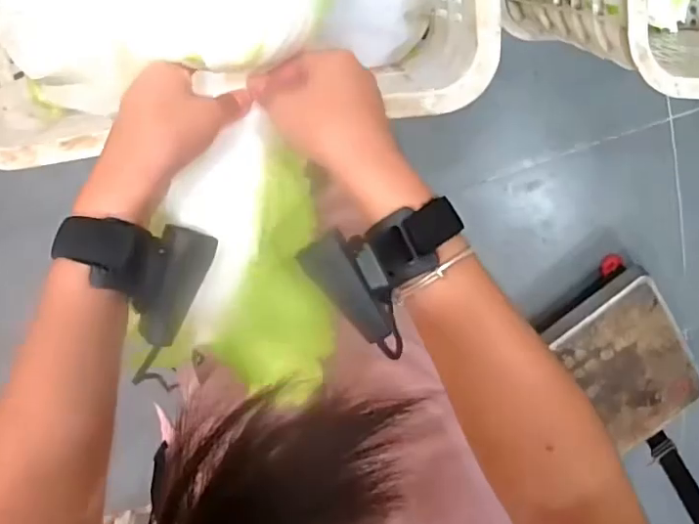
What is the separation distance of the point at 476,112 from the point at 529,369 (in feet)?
3.199

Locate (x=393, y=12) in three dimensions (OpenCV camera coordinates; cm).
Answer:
(3.6, -19.3, 43.8)

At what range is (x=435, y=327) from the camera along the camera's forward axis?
31.7 centimetres

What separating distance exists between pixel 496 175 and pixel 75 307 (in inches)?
43.33

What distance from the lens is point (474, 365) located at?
310 mm

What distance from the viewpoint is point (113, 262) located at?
277 millimetres

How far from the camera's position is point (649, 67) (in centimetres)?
41.5

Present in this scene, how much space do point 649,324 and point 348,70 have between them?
1161 millimetres

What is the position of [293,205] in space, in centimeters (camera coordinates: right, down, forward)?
(-3.6, -3.6, 38.3)

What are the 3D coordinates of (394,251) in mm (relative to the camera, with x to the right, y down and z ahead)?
(24, -5, 319)

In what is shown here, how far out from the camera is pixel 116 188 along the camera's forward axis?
294 mm

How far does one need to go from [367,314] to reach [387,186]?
80 millimetres

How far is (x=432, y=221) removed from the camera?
315 millimetres

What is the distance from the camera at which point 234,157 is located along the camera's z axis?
1.263ft

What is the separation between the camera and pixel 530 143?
1.221 m

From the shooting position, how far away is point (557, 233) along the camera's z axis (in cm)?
130.5
